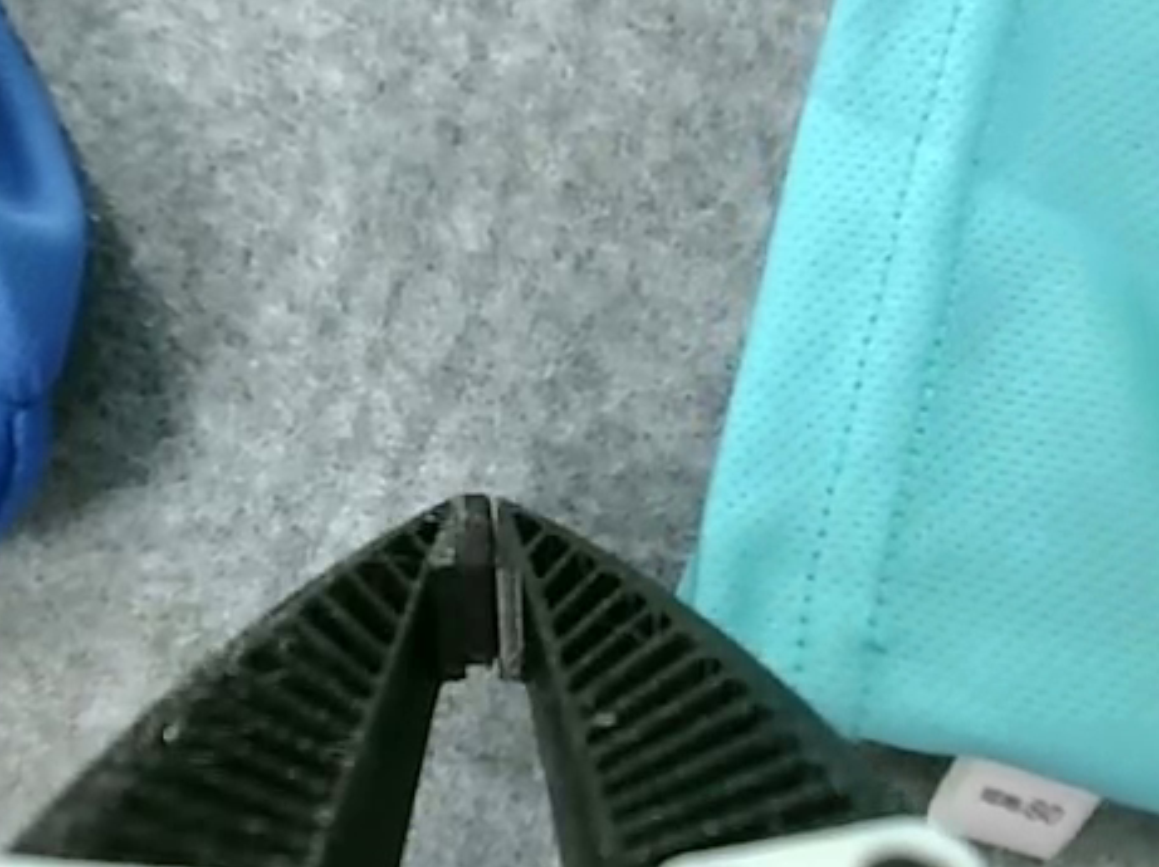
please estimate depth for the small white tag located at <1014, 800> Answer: 12.6 cm
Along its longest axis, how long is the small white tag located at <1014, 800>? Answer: 1.6 cm
